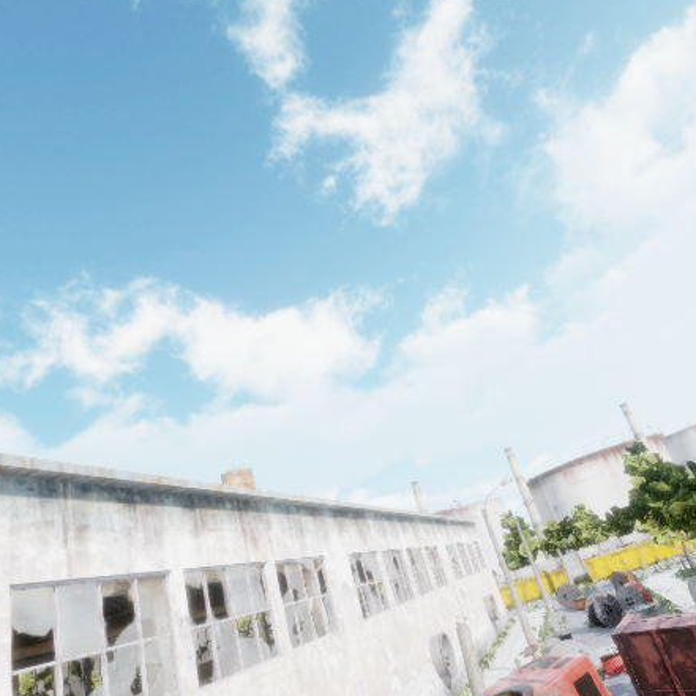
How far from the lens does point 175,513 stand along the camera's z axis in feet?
41.2

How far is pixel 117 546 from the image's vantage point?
10586 millimetres

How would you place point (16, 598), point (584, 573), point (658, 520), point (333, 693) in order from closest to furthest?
point (16, 598) < point (333, 693) < point (658, 520) < point (584, 573)

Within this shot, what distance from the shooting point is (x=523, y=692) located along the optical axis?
1143 centimetres

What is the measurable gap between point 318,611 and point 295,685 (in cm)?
893

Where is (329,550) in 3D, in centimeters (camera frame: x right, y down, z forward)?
(-67, 794, 1900)

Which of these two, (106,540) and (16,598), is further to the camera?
(16,598)

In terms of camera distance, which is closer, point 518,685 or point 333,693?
point 518,685

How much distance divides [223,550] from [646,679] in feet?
40.1

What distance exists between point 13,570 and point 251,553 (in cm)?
701

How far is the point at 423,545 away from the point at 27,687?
27410 millimetres

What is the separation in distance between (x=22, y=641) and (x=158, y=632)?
51.7 ft

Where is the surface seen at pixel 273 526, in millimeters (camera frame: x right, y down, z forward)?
(-2361, 5955, 16258)

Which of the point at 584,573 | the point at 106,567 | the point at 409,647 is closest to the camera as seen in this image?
the point at 106,567

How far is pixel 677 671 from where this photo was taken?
39.6 feet

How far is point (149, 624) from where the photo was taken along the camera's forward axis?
14.2 meters

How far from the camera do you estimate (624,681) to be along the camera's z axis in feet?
63.4

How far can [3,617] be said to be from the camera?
26.6 feet

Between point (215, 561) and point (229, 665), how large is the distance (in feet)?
85.9

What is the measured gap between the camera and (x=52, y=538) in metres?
9.43

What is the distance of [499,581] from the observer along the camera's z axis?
6657 cm

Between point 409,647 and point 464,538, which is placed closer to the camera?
point 409,647

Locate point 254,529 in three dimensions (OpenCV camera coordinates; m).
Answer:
(-2.78, 5.67, 15.23)
